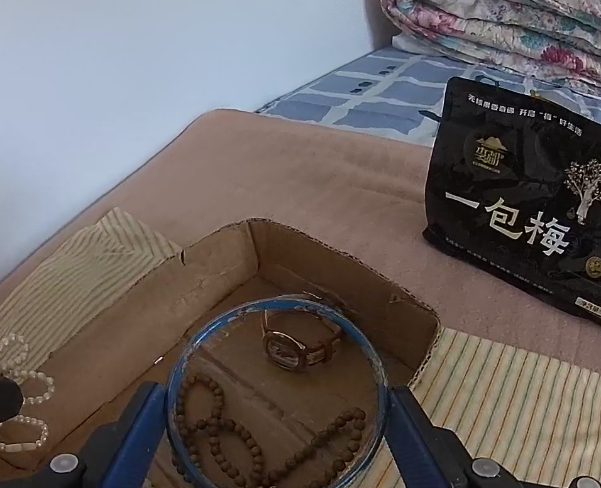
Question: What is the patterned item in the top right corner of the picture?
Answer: A folded floral quilt

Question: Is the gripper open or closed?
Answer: Open

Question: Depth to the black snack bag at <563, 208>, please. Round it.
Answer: about 26 cm

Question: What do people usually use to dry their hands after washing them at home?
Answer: A towel

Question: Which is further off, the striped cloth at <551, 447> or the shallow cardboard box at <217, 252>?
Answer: the shallow cardboard box

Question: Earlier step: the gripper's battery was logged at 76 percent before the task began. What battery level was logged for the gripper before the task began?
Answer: The gripper's battery was logged at 76 percent.

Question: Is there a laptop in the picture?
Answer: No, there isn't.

